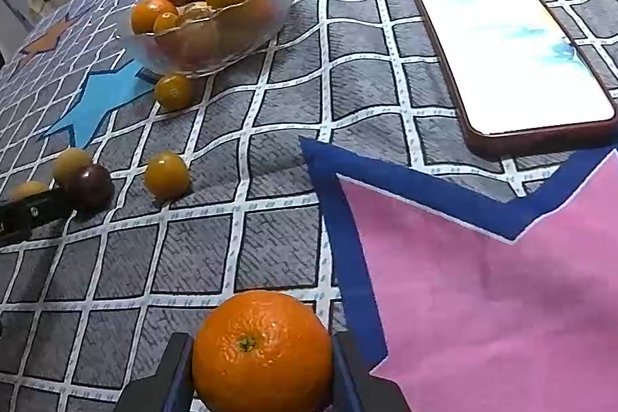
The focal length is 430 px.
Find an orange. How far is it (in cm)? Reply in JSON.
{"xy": [261, 357], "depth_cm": 9.8}
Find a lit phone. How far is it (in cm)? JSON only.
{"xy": [513, 49], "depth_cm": 16.4}
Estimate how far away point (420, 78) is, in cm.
18.6
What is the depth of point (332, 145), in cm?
17.6
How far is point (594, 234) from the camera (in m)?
0.113
